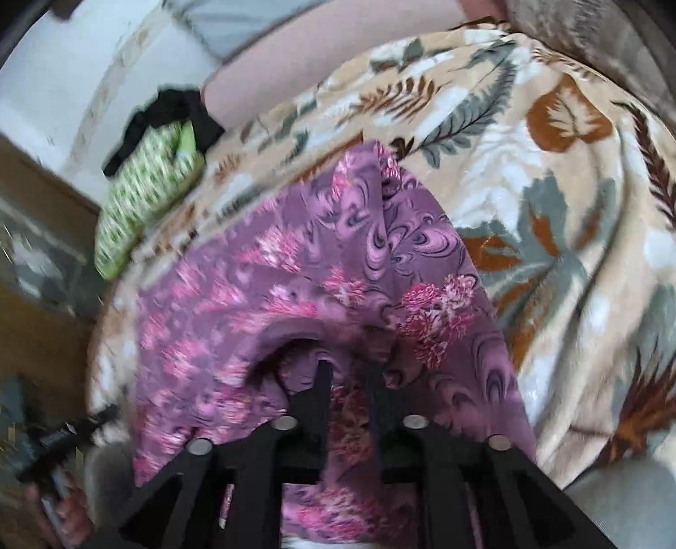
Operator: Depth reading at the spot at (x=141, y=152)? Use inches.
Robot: ~21.8 inches
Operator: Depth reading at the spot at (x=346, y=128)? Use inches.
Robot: ~14.4 inches
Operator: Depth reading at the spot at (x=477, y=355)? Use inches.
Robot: ~5.1 inches
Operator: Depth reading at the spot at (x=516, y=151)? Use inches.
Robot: ~7.5 inches
